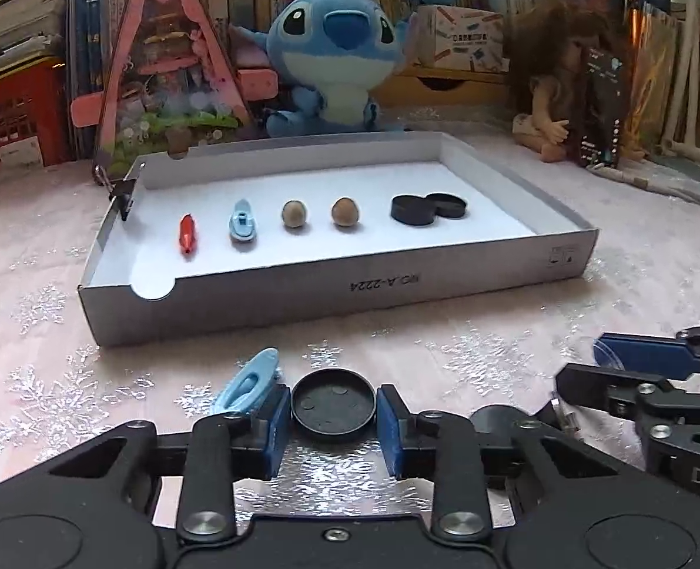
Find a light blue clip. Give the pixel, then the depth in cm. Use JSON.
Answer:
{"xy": [245, 381], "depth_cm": 17.0}

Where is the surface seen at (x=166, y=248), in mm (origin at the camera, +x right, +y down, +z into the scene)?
(-120, -24, 270)

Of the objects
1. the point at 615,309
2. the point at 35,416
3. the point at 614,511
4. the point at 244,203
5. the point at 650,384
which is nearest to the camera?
the point at 614,511

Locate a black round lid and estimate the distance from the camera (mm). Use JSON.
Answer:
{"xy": [332, 404], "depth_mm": 165}

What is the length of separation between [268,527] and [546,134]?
55.5 cm

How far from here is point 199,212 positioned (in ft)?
1.050

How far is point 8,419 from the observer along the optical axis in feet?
0.476

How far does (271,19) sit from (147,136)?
0.803ft

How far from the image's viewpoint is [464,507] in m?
0.064

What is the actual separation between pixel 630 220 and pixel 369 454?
14.01 inches

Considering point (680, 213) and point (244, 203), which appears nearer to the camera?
point (244, 203)

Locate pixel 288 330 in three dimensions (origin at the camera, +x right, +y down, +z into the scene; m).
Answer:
(-0.030, 0.022, 0.211)

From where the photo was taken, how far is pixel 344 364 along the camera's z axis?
193 mm

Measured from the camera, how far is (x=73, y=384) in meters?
0.170

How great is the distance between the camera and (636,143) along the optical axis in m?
0.652

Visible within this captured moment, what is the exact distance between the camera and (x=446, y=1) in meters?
0.521

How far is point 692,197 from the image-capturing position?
43.0cm

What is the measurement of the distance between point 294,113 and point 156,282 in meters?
0.266

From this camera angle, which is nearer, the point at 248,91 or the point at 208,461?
the point at 208,461
